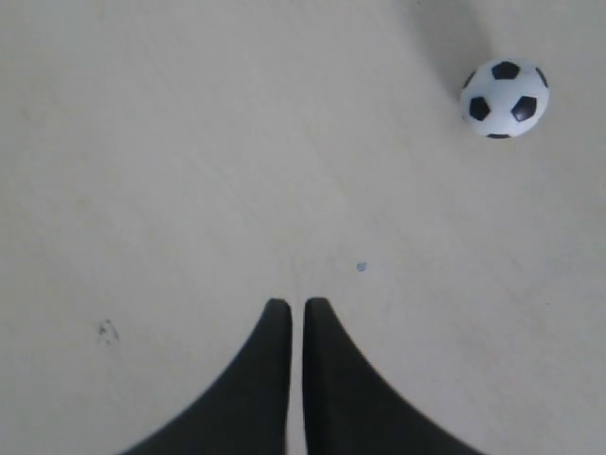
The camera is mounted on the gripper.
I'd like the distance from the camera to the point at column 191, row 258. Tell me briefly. It's 22.7 centimetres away.
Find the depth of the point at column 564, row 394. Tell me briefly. I'd say 22.9 centimetres.
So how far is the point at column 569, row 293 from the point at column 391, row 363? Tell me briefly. It comes to 9.3 centimetres.
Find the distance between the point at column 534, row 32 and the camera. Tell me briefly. About 22.7 centimetres.
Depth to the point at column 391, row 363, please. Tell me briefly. Maybe 22.8 centimetres.
